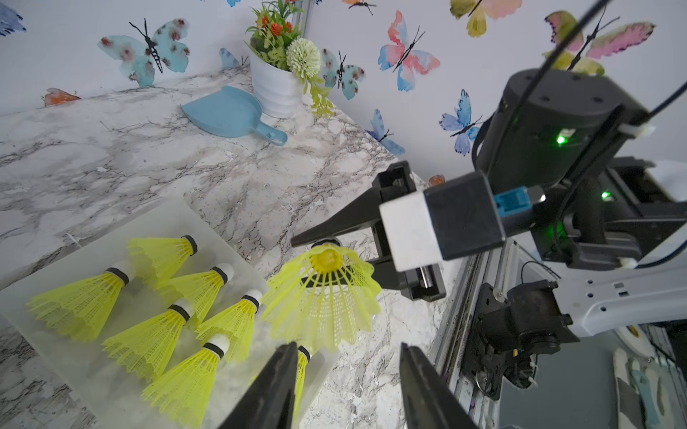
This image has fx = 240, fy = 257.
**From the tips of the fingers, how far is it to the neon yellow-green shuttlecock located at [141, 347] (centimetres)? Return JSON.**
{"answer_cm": 25.7}

